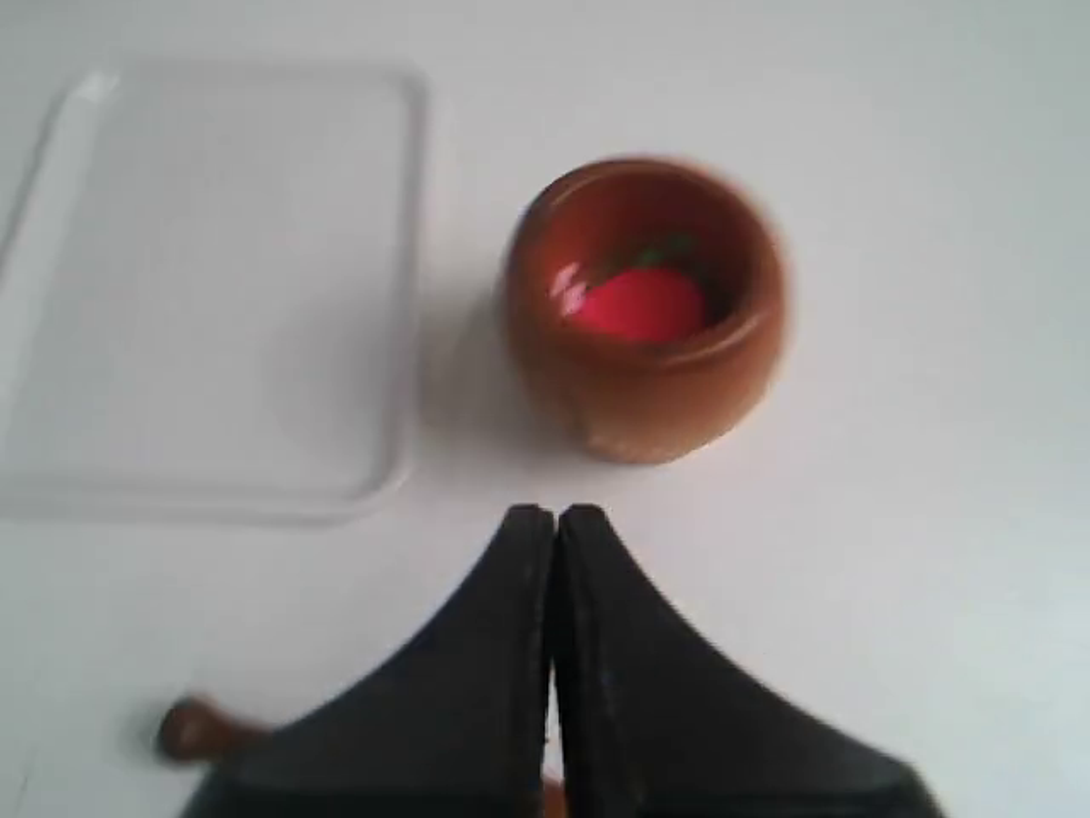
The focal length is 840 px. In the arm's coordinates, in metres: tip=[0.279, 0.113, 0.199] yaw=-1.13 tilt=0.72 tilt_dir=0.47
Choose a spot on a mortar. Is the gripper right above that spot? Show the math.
Mortar: at (656, 384)
Spot straight below the gripper: (548, 662)
Offset right in the image ≈ 0.033 m
Offset up in the image ≈ 0.079 m
Image right, in the arm's axes = (cos(yaw), sin(yaw)) = (cos(-1.13), sin(-1.13)) = (0.427, -0.904)
Image up, in the arm's axes = (-sin(yaw), cos(yaw)) = (0.904, 0.427)
Move = offset right · image right + offset up · image up = 0.033 · (0.427, -0.904) + 0.079 · (0.904, 0.427) = (0.086, 0.004) m
Goal = tip + move = (0.279, 0.113) + (0.086, 0.004) = (0.365, 0.117) m
Distance to move = √(0.086² + 0.004²) = 0.086 m
Lined up (within 0.02 m)? 0.086 ≥ 0.02, so no
